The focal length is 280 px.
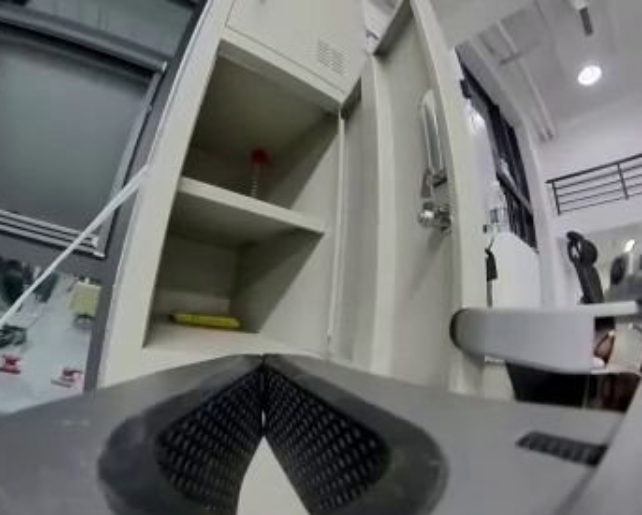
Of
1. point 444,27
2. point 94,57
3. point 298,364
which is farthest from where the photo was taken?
point 444,27

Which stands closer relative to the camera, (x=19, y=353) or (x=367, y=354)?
(x=367, y=354)

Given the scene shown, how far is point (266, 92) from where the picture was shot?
17.01 inches

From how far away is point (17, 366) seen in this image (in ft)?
2.642

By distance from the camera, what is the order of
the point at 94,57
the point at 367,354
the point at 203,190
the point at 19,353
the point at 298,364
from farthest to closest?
the point at 19,353
the point at 94,57
the point at 203,190
the point at 367,354
the point at 298,364

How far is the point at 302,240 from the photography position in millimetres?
522

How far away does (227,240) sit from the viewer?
2.073 feet

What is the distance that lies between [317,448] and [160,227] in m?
0.252

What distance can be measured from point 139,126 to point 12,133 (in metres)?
0.503

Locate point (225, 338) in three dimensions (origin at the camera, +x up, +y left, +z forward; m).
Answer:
(-0.134, 0.149, 0.435)

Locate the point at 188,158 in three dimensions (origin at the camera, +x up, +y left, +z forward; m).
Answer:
(0.250, 0.335, 0.631)

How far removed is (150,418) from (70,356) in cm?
151.7

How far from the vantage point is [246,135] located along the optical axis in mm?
586

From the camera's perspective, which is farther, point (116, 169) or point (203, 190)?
point (116, 169)

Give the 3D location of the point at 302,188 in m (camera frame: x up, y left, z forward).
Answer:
(0.140, 0.036, 0.560)

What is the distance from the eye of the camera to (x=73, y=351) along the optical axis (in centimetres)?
100.3

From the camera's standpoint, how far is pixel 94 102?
75.1cm

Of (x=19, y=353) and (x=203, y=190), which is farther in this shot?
(x=19, y=353)

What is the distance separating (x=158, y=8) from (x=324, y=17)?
1246 mm

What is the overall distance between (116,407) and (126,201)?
3.085 ft

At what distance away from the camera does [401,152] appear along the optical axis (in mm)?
319

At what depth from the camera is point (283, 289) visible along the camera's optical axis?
544 millimetres

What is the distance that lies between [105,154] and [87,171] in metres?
0.096
